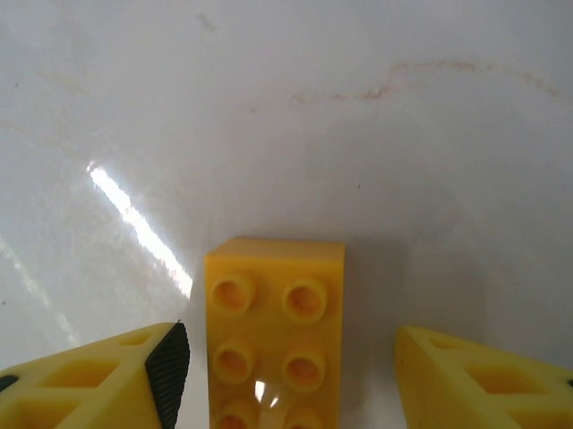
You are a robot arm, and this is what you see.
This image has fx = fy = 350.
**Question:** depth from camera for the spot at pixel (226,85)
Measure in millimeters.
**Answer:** 91 millimeters

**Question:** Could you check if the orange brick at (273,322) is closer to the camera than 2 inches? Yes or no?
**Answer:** no

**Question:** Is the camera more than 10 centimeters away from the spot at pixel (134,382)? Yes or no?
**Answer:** no

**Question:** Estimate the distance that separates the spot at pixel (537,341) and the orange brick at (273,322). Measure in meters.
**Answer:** 0.066 meters

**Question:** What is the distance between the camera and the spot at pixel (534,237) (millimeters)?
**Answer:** 83 millimeters

